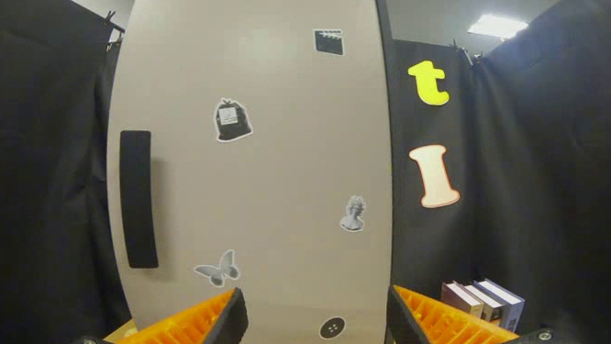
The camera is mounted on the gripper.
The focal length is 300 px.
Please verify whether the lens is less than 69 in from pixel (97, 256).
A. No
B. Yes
B.
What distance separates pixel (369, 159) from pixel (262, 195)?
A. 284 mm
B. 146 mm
B.
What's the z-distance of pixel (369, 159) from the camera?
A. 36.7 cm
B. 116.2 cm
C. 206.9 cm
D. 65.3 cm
A.
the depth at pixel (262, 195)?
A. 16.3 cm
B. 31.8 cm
B.
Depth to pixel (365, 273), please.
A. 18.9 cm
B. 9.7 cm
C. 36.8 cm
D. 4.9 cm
C.
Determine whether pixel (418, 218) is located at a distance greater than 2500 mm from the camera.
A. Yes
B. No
B.
